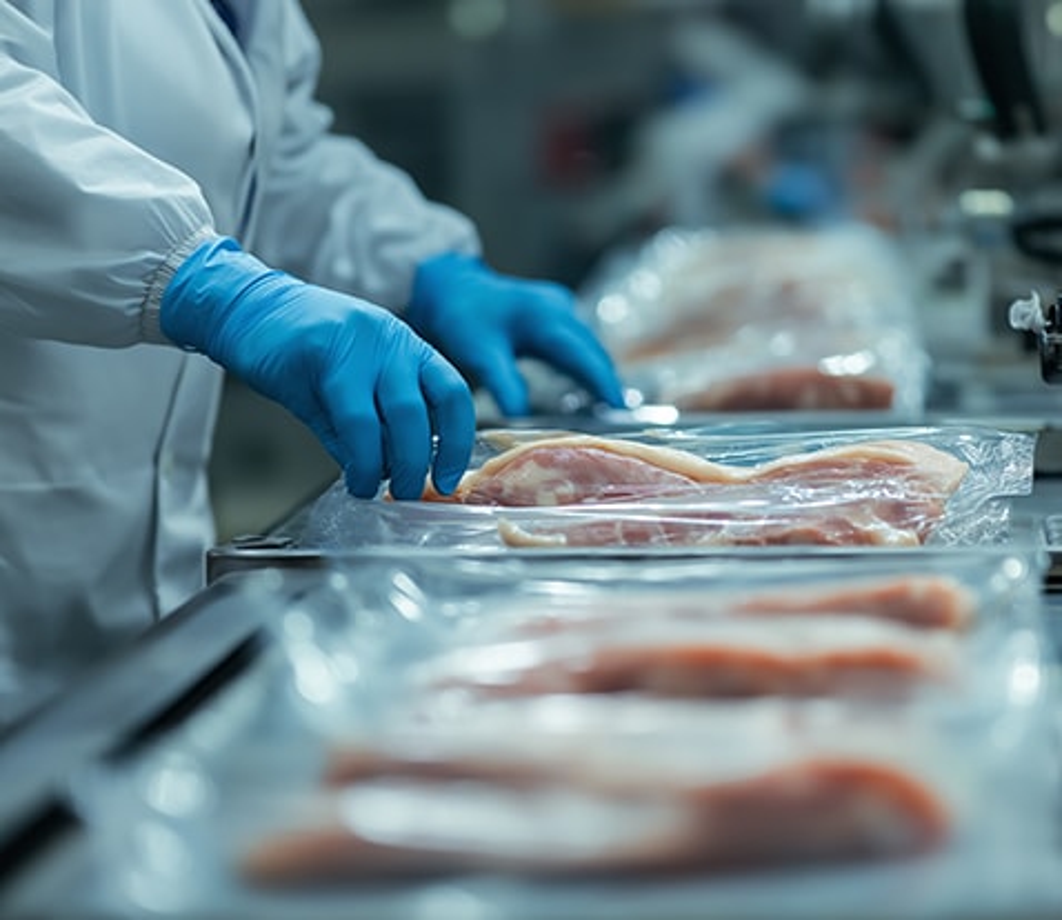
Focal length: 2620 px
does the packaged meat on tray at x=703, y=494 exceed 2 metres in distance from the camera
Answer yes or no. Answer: No.
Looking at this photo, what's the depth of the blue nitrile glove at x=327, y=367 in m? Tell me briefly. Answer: 1.39 metres, roughly.
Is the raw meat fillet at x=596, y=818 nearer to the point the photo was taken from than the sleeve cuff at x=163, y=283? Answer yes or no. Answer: Yes.
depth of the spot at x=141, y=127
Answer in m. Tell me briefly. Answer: Somewhere near 1.59 metres.
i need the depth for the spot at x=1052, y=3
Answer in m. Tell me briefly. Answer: 1.97 metres, roughly.
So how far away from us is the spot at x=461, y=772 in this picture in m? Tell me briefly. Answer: About 1.00 metres.
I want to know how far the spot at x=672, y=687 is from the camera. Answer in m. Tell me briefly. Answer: The spot at x=672, y=687 sits about 1.07 metres away.
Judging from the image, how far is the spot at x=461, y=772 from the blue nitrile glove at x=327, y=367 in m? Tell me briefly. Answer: I'd say 0.43 metres.
